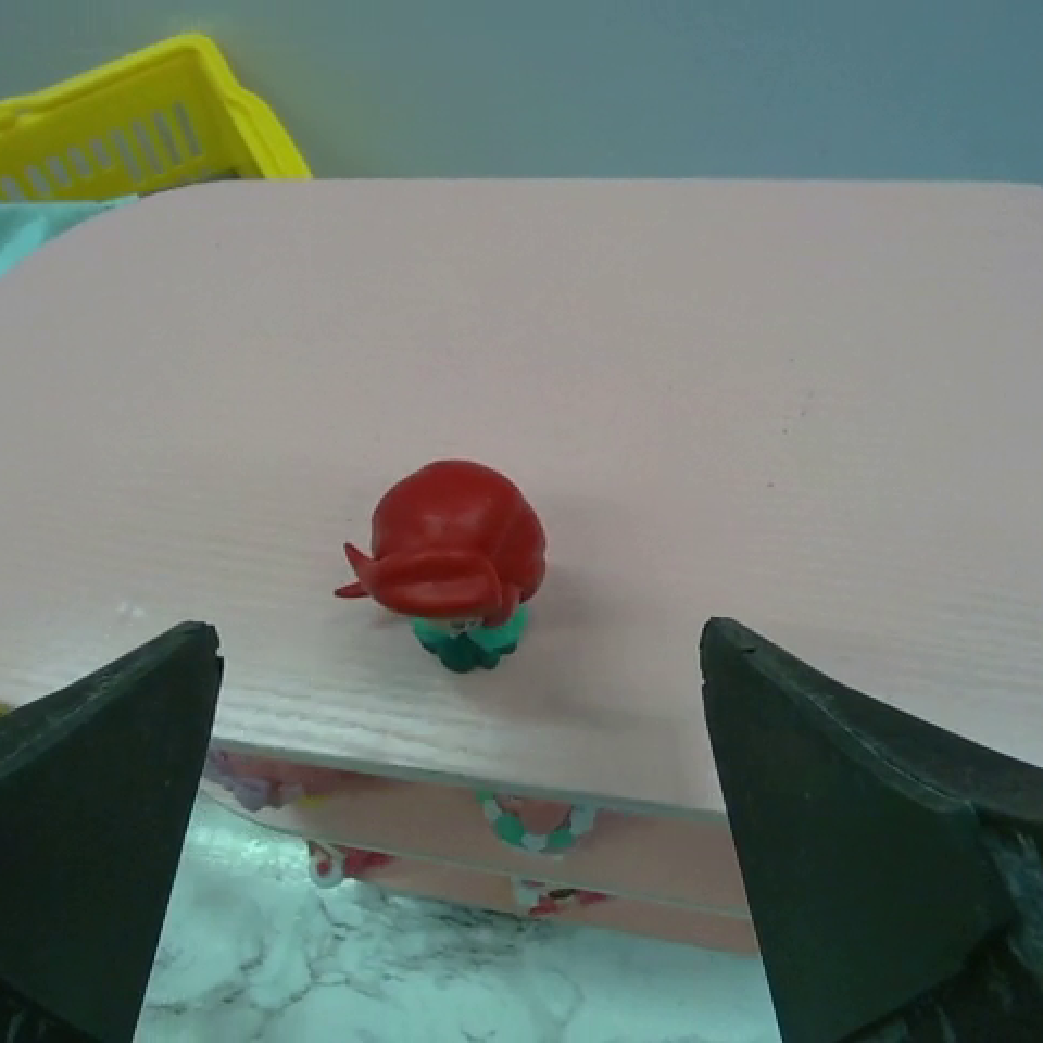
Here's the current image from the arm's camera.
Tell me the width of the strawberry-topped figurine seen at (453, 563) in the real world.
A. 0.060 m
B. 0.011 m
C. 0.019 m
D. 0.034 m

D

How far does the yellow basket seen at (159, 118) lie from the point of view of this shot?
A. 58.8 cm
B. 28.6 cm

A

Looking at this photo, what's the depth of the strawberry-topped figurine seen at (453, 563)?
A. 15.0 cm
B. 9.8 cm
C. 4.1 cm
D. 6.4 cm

A

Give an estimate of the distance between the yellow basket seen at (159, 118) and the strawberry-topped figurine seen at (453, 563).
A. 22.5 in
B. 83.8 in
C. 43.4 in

A

